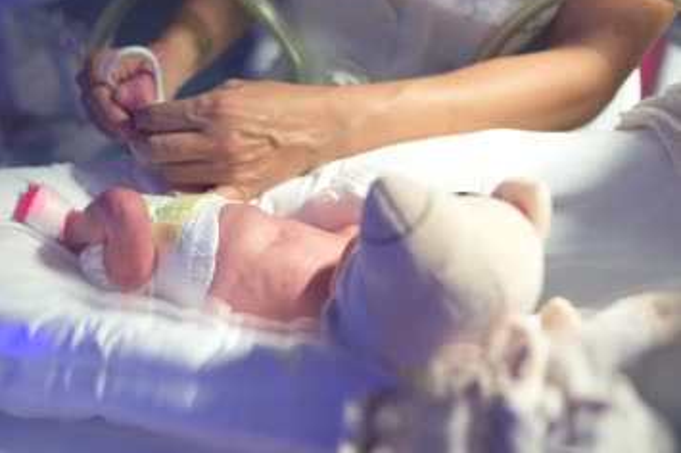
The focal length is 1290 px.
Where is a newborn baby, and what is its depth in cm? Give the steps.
Position in the image: (319, 256)
Edge pixels: (16, 217), (538, 271)
Size in pixels = √((538 - 16)² + (271 - 217)²) = 525 px
True size ≈ 34.0 cm
Depth = focal length · true size / size in pixels = 1290 · 34.0 / 525 = 83.5 cm
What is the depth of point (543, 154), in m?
0.931
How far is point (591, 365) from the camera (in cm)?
68.0
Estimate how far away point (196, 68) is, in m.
1.083
